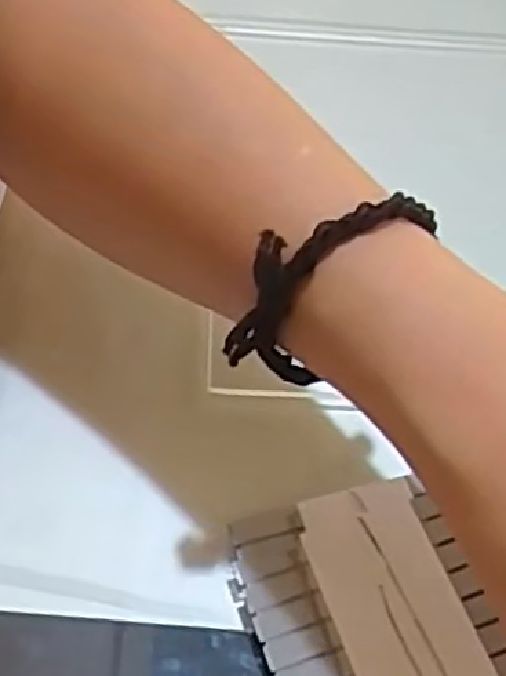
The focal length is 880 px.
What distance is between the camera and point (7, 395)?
0.941 feet

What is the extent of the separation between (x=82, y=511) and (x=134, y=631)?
4.0 cm

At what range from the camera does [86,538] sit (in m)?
0.262

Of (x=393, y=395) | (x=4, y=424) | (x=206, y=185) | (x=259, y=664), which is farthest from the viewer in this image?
(x=4, y=424)

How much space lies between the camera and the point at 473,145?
482mm

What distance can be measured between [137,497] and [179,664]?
51 mm

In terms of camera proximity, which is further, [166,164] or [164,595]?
[164,595]

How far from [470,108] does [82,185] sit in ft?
0.912

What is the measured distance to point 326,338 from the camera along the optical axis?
21.2 centimetres

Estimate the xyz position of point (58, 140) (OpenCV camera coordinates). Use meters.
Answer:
(-0.055, -0.056, 0.246)

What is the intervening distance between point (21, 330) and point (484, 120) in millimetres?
282

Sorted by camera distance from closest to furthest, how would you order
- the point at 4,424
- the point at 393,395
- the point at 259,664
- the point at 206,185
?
the point at 393,395
the point at 206,185
the point at 259,664
the point at 4,424

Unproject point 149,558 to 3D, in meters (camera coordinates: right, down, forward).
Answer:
(-0.030, 0.064, 0.261)

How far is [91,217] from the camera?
0.262 meters

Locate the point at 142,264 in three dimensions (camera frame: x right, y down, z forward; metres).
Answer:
(-0.034, -0.023, 0.268)

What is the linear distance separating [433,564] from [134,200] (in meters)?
0.133

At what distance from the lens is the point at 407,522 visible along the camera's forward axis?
0.262 m

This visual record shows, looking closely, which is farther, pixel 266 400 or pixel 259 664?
pixel 266 400

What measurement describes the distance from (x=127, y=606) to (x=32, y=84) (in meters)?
0.149

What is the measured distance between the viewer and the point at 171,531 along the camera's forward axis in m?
0.265

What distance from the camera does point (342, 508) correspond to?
265 millimetres

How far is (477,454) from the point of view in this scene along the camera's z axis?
191 mm
